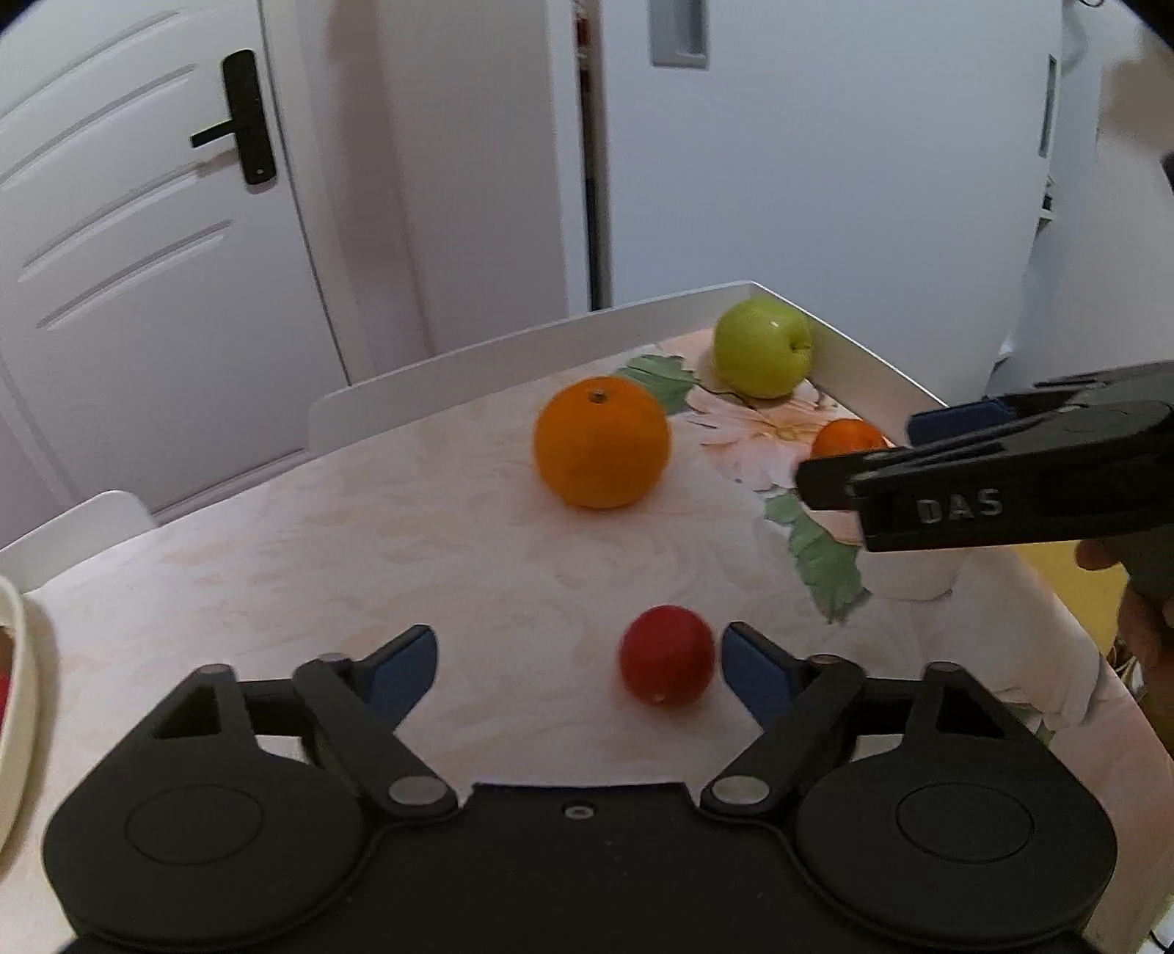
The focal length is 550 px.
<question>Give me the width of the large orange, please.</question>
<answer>That'd be about 57mm.</answer>
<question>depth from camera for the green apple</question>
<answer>257mm or so.</answer>
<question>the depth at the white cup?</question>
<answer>Roughly 195mm.</answer>
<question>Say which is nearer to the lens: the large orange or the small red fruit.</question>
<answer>Going with the small red fruit.</answer>
